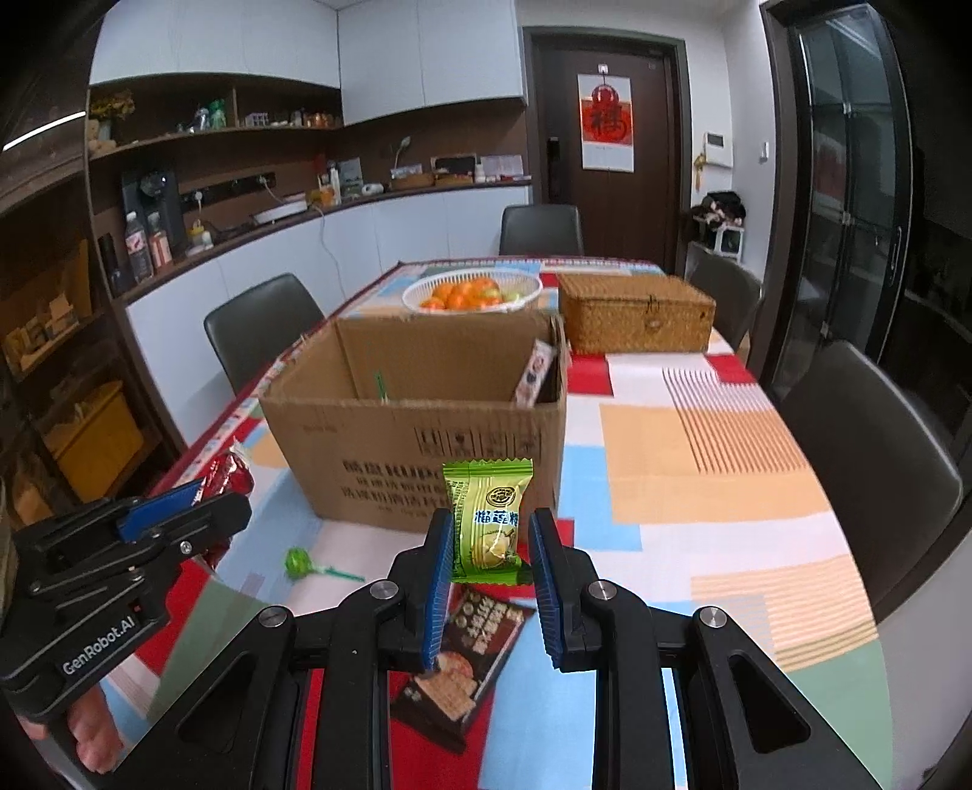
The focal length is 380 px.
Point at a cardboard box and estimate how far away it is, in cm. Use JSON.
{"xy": [366, 459], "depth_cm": 26.2}
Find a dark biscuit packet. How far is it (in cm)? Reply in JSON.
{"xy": [437, 703], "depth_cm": 18.8}
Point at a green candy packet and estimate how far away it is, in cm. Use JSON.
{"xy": [484, 489], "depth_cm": 11.3}
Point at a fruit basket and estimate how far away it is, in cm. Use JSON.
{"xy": [471, 284], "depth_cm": 67.2}
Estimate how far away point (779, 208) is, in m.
1.142
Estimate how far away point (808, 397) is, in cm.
44.0
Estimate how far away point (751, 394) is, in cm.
45.0
